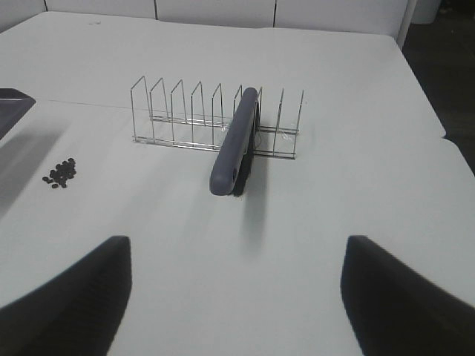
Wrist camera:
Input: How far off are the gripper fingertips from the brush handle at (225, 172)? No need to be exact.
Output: Around 29 centimetres, I'd say.
